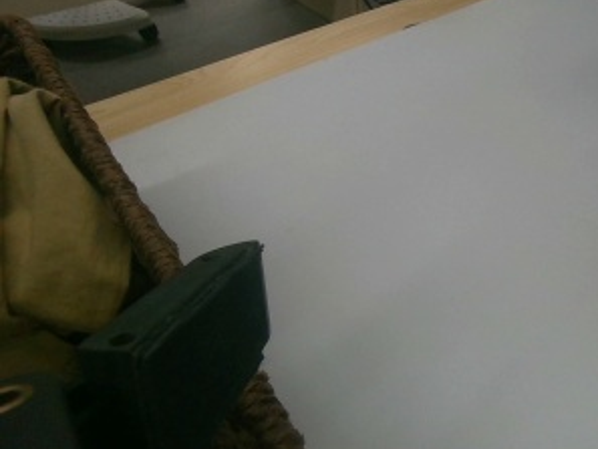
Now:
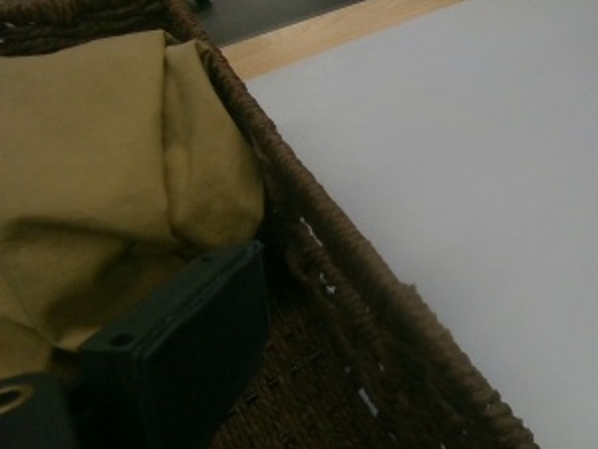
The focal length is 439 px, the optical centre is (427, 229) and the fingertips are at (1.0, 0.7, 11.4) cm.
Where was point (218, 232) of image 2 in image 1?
[73, 307]
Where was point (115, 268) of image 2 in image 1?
out of view
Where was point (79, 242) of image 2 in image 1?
out of view
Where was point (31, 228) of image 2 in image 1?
out of view
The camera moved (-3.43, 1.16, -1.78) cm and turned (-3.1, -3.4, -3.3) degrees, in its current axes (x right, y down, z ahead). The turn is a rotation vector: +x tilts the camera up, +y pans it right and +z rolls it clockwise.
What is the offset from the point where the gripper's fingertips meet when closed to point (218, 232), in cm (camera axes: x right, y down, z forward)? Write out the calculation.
In image 1: (73, 307)
Lens distortion: small
Corrected for the turn = (73, 307) rotated by (3.1, 3.4, 3.3) degrees = (113, 261)
Parallax in x = 113 - 218 = -105 px
Pixels from centre = 113 - 427 = -314 px
Depth = (focal length * move right - pixels from centre * move ahead) / parallax = (439 * (-3.43) - (-314) * (-1.78)) / (-105) = (-1505.77 - 558.92) / (-105) = -2064.69 / (-105) = 19.7 cm
Right of the camera = (x - centre x) * depth / focal length = (218 - 427) * 19.7 / 439 = -9.4 cm
Down from the camera = (y - centre y) * depth / focal length = (232 - 229) * 19.7 / 439 = 0.1 cm
Offset = (right, down, depth) - fingertips = (-9.4, 0.1, 19.7) - (1.0, 0.7, 11.4) = (-10.4, -0.6, 8.3) cm
Between the fingers? no
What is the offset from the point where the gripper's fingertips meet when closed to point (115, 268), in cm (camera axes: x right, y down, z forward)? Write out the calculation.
In image 1: out of view, so can't triangulate
Depth ~ 18.6 cm
Right of the camera ~ -13.4 cm
Down from the camera ~ 1.7 cm
Offset = (right, down, depth) - fingertips = (-13.4, 1.7, 18.6) - (1.0, 0.7, 11.4) = (-14.4, 1.0, 7.2) cm
Between the fingers? no
